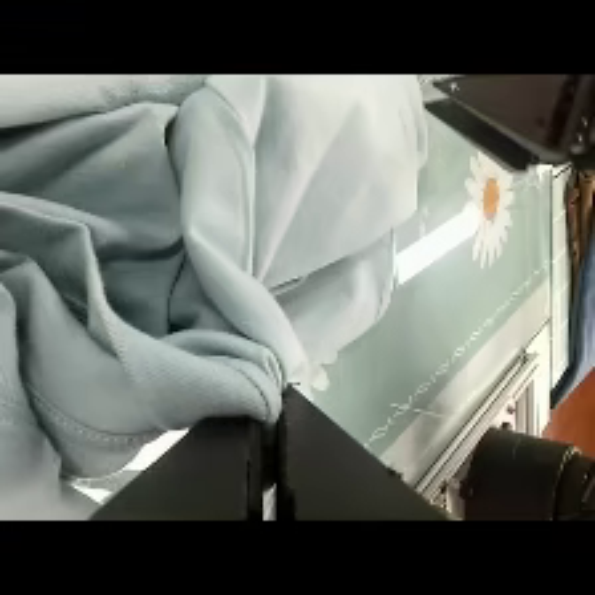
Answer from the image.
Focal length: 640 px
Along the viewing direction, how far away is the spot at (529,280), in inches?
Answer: Around 27.0in
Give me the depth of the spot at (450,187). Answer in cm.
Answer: Around 50.8cm
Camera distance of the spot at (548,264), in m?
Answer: Around 0.742m
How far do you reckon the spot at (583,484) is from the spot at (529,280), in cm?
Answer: Around 25.8cm
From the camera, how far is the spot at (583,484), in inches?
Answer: Around 19.4in
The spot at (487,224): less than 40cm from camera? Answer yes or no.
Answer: No
